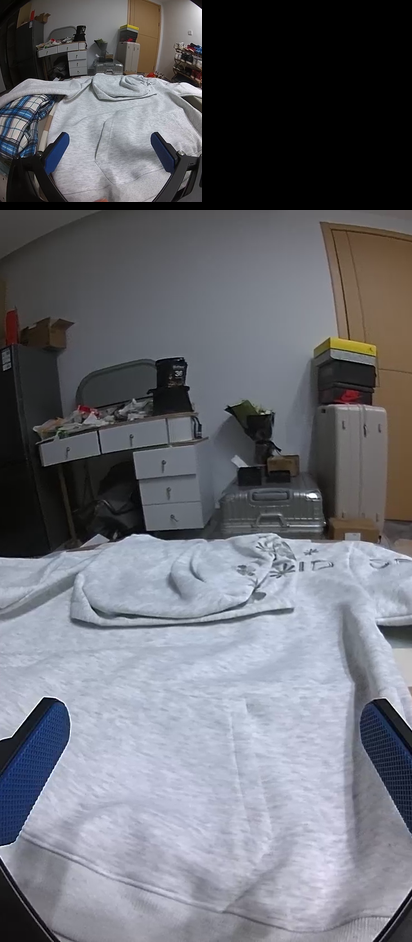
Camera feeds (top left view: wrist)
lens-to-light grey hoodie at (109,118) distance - 25 cm.
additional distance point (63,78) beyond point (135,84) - 129 cm.
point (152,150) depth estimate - 16 cm.
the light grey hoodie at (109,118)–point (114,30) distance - 211 cm.
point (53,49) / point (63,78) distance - 61 cm.
